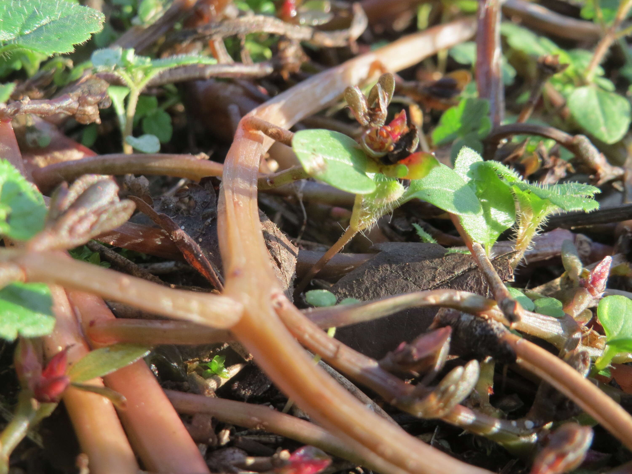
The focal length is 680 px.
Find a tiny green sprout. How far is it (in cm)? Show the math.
Location: (133, 89)
Endpoints: (133, 50), (146, 152)
Size in pixels = √((146 - 133)² + (152 - 50)²) = 103 px
Actual size ≈ 1.5 cm
Depth = focal length · actual size / size in pixels = 680 · 1.5 / 103 = 9.9 cm
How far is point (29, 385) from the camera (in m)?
0.07
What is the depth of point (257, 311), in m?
0.07
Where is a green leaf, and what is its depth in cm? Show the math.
Location: (487, 193)
Endpoints: (464, 147), (506, 229)
Size in pixels = √((506 - 464)² + (229 - 147)²) = 92 px
Actual size ≈ 1.2 cm
Depth = focal length · actual size / size in pixels = 680 · 1.2 / 92 = 8.9 cm
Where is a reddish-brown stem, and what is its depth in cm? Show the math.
Location: (126, 167)
Endpoints: (33, 172), (220, 165)
Size in pixels = √((220 - 33)² + (172 - 165)²) = 187 px
Actual size ≈ 2.6 cm
Depth = focal length · actual size / size in pixels = 680 · 2.6 / 187 = 9.5 cm
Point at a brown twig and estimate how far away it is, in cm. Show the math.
Location: (181, 243)
Endpoints: (134, 196), (223, 287)
Size in pixels = √((223 - 134)² + (287 - 196)²) = 127 px
Actual size ≈ 1.6 cm
Depth = focal length · actual size / size in pixels = 680 · 1.6 / 127 = 8.6 cm
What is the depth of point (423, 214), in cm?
10.2
